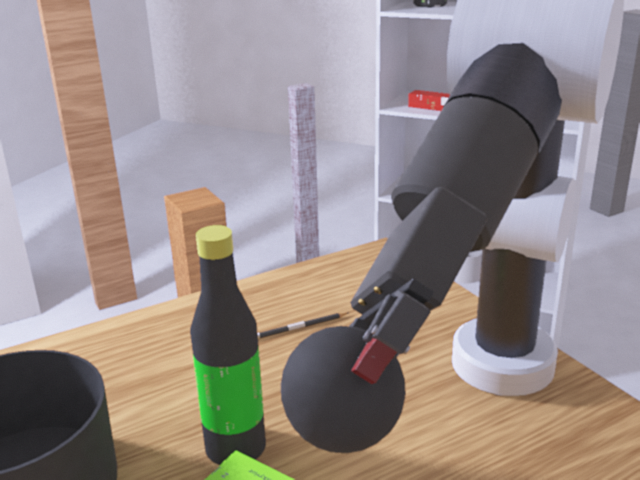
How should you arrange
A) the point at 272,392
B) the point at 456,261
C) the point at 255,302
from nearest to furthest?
the point at 456,261 < the point at 272,392 < the point at 255,302

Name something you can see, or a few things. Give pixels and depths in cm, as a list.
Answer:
- pencil (300,325): 88.3 cm

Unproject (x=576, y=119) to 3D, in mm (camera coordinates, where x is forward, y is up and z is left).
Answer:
(456, 77, -163)

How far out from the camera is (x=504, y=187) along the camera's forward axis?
0.406m

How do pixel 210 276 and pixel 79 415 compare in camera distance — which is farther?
pixel 79 415

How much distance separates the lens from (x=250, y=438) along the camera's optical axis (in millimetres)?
670

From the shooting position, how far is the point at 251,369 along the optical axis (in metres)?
0.642

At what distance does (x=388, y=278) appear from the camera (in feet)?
1.189

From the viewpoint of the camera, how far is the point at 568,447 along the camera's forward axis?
2.260 ft

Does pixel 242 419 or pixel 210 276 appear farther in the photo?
pixel 242 419

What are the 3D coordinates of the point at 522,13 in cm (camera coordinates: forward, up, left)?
(43.2, 13.6, -12.2)

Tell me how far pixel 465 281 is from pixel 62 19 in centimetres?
141.0

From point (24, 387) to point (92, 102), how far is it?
1.689 meters

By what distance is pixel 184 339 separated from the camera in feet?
2.858

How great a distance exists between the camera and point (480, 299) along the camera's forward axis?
762mm

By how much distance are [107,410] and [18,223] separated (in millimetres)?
1894

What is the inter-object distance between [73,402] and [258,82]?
3644 mm

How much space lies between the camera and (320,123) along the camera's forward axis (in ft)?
13.528
